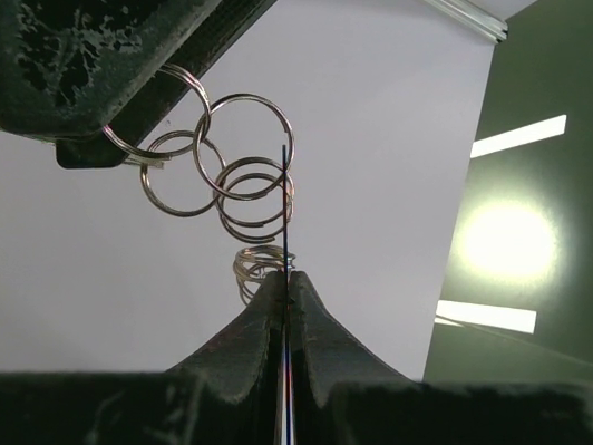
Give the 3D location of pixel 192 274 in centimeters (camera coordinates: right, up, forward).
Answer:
(-15.3, -7.7, 71.1)

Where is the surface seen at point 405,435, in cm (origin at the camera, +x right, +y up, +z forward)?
(0.7, -1.4, 3.1)

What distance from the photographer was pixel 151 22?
0.209 feet

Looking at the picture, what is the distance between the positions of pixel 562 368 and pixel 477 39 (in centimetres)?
83.0

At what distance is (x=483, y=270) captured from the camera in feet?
3.725

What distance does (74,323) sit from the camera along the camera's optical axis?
644 millimetres

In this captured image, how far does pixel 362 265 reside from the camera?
0.823 meters

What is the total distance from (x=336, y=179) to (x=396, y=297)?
0.762ft

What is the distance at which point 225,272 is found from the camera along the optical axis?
731mm

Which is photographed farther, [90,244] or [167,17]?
[90,244]

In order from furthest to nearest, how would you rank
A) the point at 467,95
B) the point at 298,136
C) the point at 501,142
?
the point at 501,142 > the point at 467,95 > the point at 298,136

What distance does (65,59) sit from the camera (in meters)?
0.061

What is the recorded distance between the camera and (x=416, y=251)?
0.867 m

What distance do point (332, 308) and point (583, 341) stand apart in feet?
2.734

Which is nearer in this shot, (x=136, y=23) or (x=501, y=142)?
(x=136, y=23)

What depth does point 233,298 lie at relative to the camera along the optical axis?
733 millimetres

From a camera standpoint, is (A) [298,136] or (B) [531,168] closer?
(A) [298,136]

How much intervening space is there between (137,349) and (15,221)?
235mm

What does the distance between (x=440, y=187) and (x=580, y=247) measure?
24.45 inches

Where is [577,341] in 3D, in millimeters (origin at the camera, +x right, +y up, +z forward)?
(726, -307, 1232)

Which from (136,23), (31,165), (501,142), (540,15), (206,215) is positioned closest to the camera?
(136,23)

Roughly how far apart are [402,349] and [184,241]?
1.379ft

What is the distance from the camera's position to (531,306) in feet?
3.874
